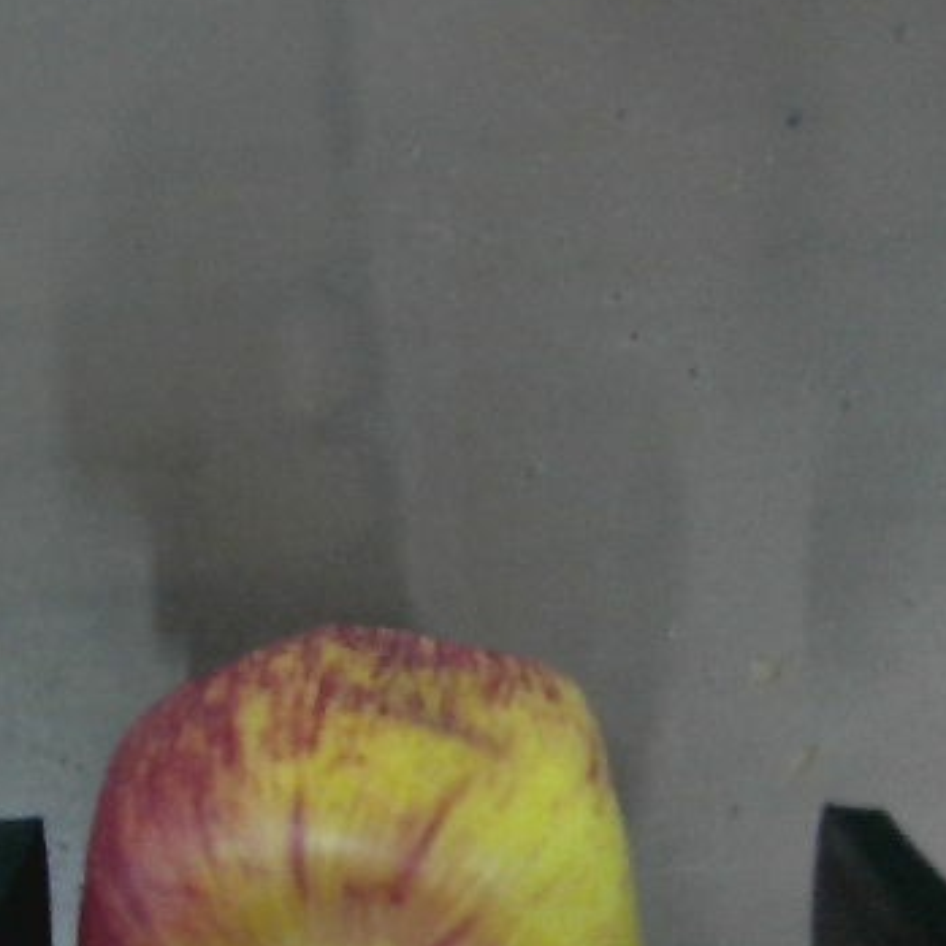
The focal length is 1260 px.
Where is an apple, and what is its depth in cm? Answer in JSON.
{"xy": [359, 836], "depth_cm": 11.2}
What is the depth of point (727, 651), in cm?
17.0
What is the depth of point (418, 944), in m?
0.11
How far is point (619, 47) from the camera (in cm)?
16.3
